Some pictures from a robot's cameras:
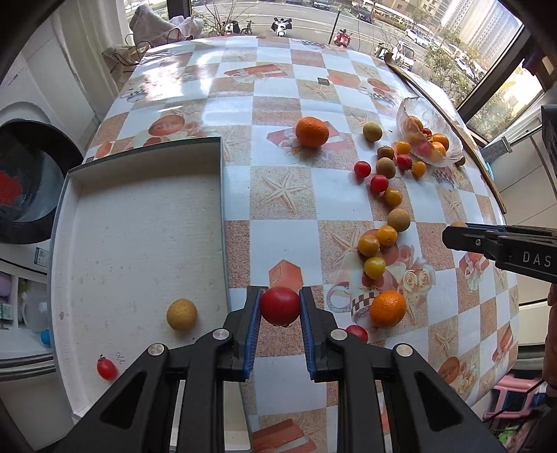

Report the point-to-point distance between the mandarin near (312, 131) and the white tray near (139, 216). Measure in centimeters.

Roughly 20.4 centimetres in a straight line.

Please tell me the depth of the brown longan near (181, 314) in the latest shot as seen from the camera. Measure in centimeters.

14.6 centimetres, roughly.

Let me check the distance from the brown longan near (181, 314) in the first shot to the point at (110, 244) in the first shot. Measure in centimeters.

~11.7 centimetres

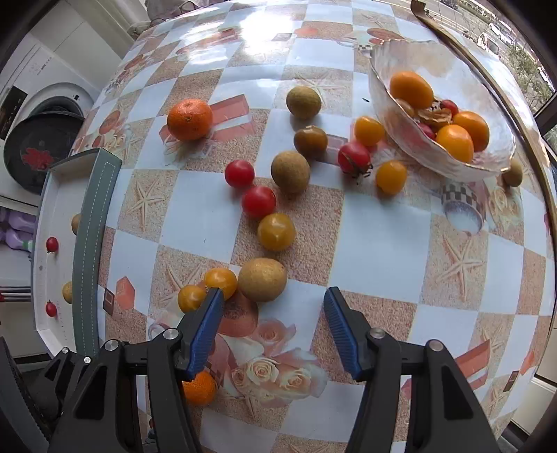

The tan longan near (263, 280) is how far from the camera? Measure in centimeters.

Close to 11.4 centimetres.

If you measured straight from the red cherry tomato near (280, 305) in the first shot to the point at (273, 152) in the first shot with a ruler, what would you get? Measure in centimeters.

Close to 18.2 centimetres.

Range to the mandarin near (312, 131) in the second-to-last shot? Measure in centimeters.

21.2 centimetres, roughly.

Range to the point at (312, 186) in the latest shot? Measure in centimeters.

13.9 centimetres from the camera.

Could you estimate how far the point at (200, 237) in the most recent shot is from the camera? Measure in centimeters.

Its depth is about 15.1 centimetres.

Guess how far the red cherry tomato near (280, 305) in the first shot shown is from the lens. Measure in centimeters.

Somewhere near 10.5 centimetres.

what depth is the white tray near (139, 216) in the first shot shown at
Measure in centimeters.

Its depth is about 18.7 centimetres.

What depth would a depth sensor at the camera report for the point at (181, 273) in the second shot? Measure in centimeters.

About 15.0 centimetres from the camera.

